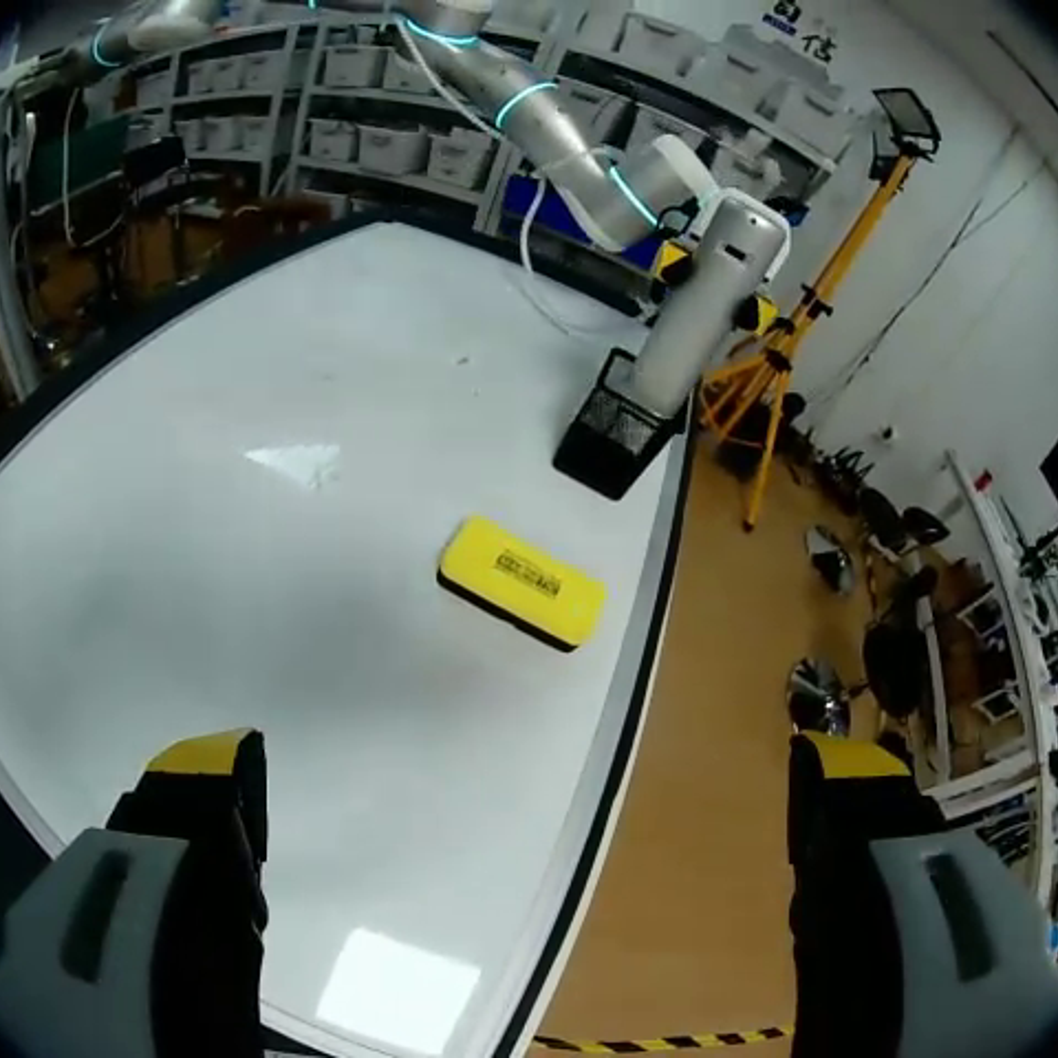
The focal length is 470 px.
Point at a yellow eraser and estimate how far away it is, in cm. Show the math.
Location: (503, 574)
Opposite edges: (451, 545), (593, 625)
Size in the image = √((593 - 451)² + (625 - 545)²) = 163 px
Actual size ≈ 10.9 cm
Distance = focal length · actual size / size in the image = 470 · 10.9 / 163 = 31.4 cm
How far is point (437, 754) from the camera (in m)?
0.249
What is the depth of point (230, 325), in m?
0.396
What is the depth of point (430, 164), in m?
1.548
